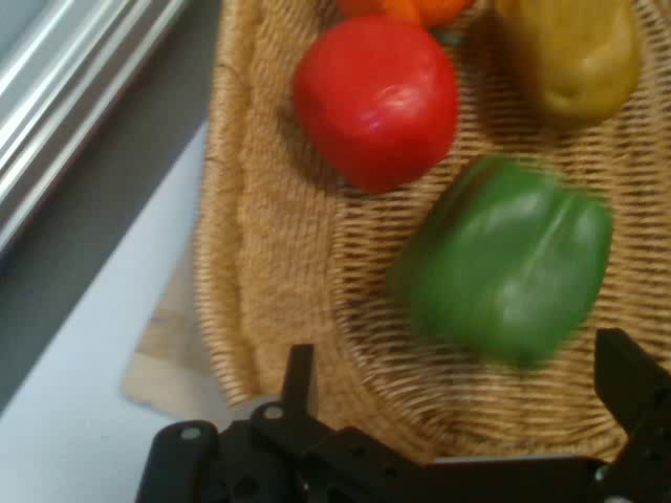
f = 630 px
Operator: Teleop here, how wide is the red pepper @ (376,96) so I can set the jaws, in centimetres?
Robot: 6.8 cm
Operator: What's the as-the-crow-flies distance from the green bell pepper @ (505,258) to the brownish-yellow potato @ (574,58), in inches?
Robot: Just about 4.1 in.
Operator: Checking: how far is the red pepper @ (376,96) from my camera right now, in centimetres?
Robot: Its depth is about 26.3 cm.
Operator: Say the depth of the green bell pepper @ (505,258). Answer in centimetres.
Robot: 23.3 cm or so.
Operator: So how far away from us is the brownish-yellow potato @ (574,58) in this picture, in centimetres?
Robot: Approximately 27.8 cm.
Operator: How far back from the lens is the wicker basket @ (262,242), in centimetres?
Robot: Around 28.7 cm.
